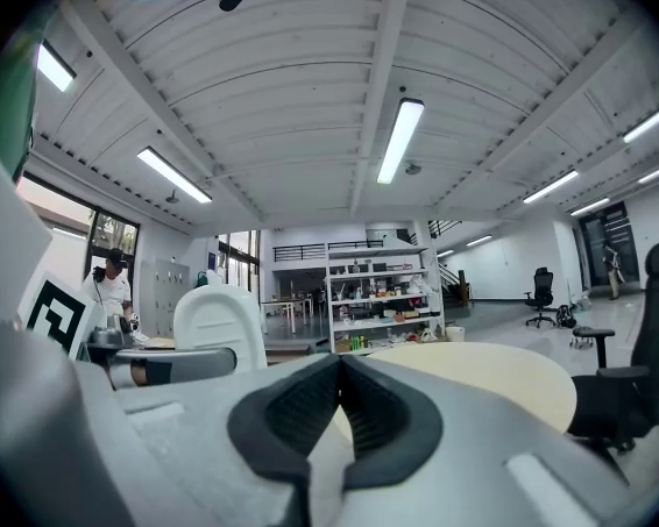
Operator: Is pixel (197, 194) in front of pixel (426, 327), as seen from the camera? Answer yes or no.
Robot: Yes.
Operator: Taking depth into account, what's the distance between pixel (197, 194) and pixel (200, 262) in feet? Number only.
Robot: 8.8
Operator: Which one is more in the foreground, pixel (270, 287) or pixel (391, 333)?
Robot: pixel (391, 333)
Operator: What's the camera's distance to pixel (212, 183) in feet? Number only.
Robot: 7.6
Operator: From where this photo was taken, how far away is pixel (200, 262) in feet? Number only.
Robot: 13.1
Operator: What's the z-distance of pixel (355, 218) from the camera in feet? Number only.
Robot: 11.5
